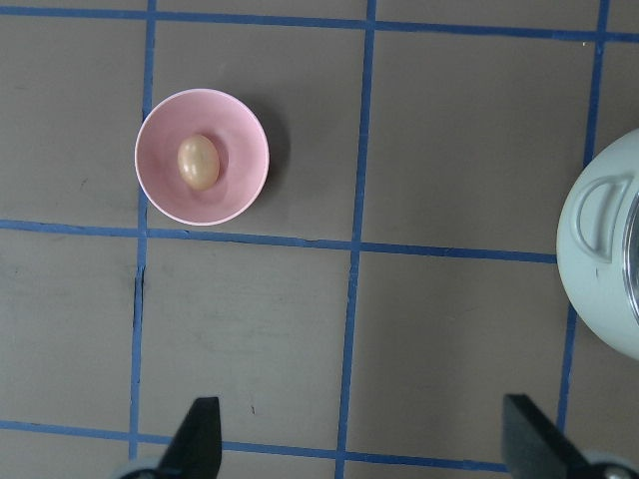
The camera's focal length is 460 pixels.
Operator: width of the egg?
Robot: Roughly 4.2 cm.
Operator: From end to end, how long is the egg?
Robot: Roughly 5.9 cm.
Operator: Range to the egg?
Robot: Roughly 48.0 cm.
